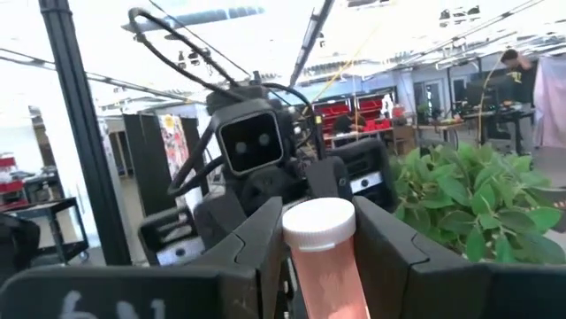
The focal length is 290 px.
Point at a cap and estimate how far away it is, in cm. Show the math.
Position in the image: (319, 222)
Edge pixels: (283, 229), (354, 220)
Apparent size = √((354 − 283)² + (229 − 220)²) = 72 px
True size ≈ 2.3 cm
Distance from the camera = focal length × true size ÷ apparent size = 290 × 2.3 ÷ 72 = 9.3 cm
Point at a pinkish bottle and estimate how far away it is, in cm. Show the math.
Position in the image: (326, 269)
Edge pixels: (294, 265), (354, 256)
Apparent size = √((354 − 294)² + (265 − 256)²) = 61 px
True size ≈ 2.0 cm
Distance from the camera = focal length × true size ÷ apparent size = 290 × 2.0 ÷ 61 = 9.5 cm
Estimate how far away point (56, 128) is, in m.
3.040
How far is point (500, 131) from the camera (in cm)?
384.8
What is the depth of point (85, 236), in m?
2.997
